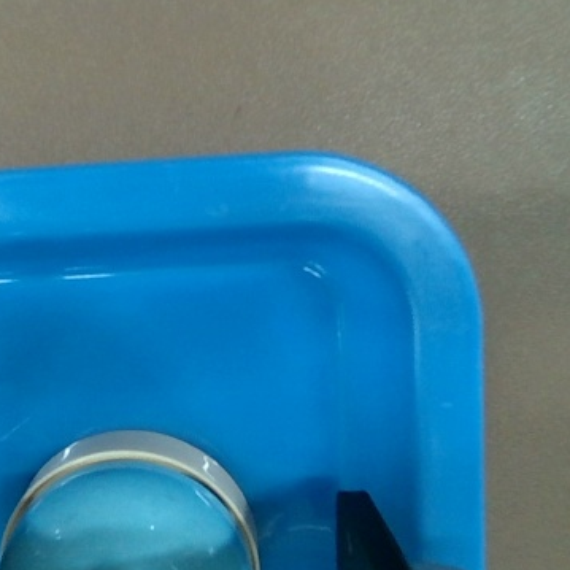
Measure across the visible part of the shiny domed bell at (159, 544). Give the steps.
Real span ≈ 5.8 cm
Opposite edges: (2, 544), (258, 544)
Span in the image = 258 - 2 = 256 px
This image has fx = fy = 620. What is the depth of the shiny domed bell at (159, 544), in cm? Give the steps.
Depth = focal length · real span / span in the image = 620 · 5.8 / 256 = 14.0 cm
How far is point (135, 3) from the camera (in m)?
0.150
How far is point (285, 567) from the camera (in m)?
0.157
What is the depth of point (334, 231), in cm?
12.3
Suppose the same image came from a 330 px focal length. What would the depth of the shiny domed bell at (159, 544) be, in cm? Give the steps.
Depth = focal length · real span / span in the image = 330 · 5.8 / 256 = 7.5 cm
